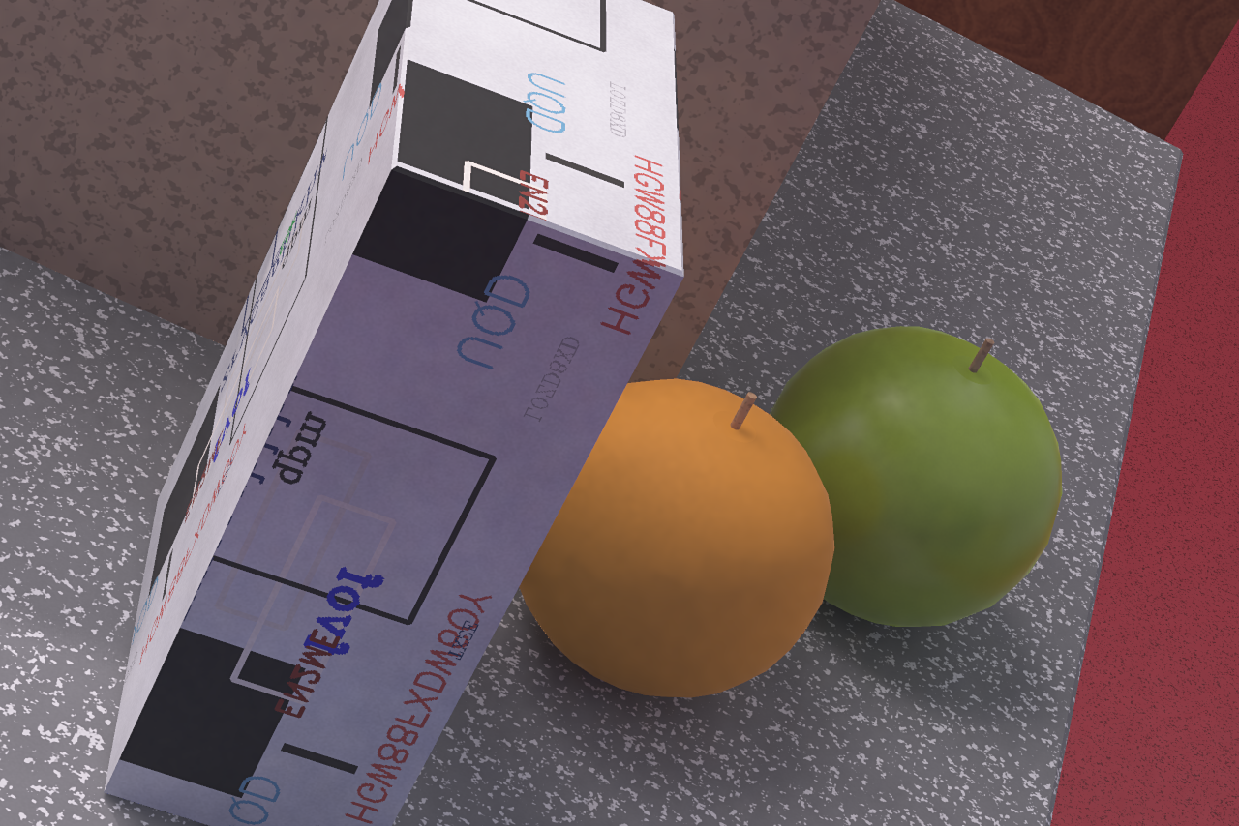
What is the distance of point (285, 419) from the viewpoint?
2.210 ft

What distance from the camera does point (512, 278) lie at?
0.65 metres

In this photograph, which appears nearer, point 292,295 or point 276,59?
point 292,295

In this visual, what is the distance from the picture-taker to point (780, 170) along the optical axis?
0.84 m

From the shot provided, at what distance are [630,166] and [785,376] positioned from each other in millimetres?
321

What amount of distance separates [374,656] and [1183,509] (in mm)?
2041

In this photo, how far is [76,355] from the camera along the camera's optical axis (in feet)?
2.80

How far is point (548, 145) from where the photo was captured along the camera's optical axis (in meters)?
0.67

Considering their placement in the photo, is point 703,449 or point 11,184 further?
point 11,184

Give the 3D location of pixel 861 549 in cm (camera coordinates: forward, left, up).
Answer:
(86.8, -6.4, -3.6)

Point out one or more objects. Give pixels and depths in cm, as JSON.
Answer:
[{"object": "box", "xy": [403, 406], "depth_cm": 67.2}]

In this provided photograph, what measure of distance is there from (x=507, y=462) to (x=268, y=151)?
20.0 centimetres

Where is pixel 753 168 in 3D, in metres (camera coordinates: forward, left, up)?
(0.836, -0.034, 0.062)

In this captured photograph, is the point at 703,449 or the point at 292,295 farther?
the point at 703,449

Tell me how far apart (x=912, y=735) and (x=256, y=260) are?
214 mm

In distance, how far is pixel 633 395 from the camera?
2.688 feet

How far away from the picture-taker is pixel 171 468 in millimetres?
815

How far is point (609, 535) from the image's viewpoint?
2.613 ft
